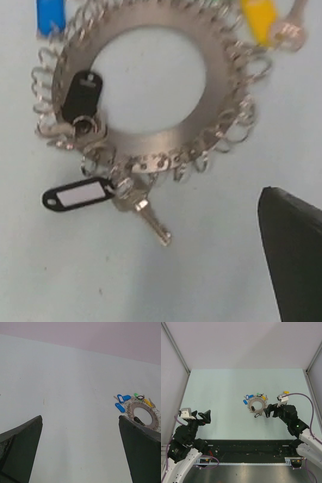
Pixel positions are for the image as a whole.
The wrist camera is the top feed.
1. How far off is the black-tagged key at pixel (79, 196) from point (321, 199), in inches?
6.1 inches
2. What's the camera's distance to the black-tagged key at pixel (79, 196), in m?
0.312 meters
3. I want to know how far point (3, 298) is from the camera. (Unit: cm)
30.3 centimeters
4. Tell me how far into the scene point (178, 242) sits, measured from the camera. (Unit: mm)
299 millimeters
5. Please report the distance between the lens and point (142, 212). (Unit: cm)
30.7 centimeters
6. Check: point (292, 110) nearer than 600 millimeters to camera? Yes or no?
yes
